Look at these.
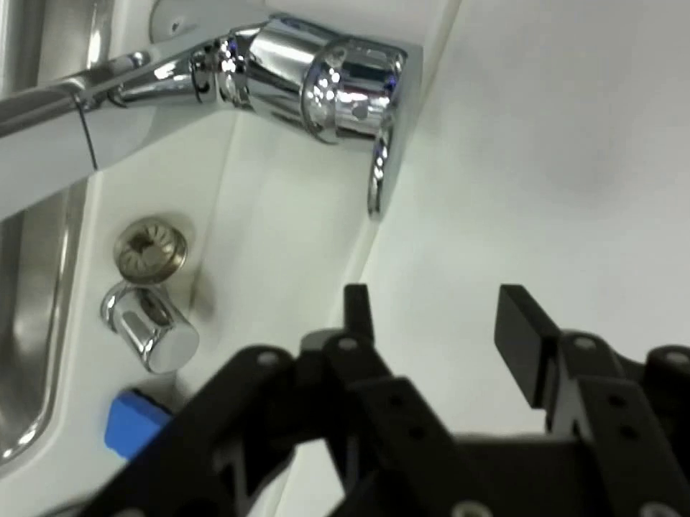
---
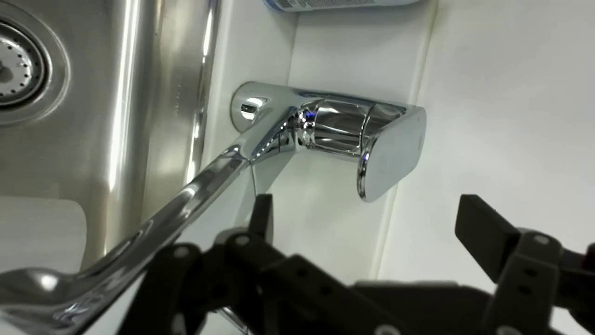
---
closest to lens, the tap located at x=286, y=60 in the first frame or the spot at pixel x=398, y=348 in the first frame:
tap located at x=286, y=60 in the first frame
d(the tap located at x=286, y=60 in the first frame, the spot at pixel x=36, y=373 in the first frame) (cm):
32.6
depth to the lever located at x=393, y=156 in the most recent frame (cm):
21.5
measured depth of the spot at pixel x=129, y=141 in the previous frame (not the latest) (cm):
22.6
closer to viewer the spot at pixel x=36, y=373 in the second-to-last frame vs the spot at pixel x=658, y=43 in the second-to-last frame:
spot at pixel x=658, y=43 in the second-to-last frame
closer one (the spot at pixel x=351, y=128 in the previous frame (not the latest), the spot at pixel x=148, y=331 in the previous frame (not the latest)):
spot at pixel x=351, y=128 in the previous frame (not the latest)
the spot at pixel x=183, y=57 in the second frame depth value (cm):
34.9
